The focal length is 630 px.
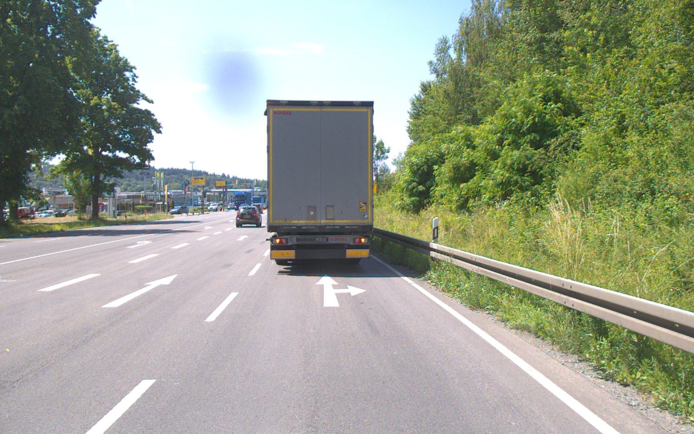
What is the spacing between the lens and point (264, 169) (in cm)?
1479

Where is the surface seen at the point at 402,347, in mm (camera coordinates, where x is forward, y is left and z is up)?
(7143, -618, -1393)

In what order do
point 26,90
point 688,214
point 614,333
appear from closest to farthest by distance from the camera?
point 614,333
point 688,214
point 26,90

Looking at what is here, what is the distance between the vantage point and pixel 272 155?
49.1 feet

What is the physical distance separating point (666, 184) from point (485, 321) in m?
7.87

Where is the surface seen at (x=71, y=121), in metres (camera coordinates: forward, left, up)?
(41.47, 17.98, 5.93)

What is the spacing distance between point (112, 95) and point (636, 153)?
56.0m

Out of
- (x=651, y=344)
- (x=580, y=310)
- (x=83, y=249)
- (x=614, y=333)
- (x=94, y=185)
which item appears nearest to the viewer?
(x=651, y=344)

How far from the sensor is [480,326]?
27.5 ft

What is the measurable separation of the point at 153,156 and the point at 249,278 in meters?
57.3

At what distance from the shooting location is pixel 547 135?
872 inches

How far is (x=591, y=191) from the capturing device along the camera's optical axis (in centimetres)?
1719

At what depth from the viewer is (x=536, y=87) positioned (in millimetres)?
23437

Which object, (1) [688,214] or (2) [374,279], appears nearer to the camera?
(1) [688,214]

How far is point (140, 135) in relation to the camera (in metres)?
59.9

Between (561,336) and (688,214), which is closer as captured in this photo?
(561,336)

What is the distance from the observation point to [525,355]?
6.77 metres

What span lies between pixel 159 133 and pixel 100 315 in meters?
56.9

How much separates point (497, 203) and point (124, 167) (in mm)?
53727

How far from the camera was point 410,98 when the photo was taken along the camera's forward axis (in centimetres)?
6624

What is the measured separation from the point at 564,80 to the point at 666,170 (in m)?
9.30

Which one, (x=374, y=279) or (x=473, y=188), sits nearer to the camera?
(x=374, y=279)

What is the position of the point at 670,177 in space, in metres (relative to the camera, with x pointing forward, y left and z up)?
(14.33, -7.32, 0.86)
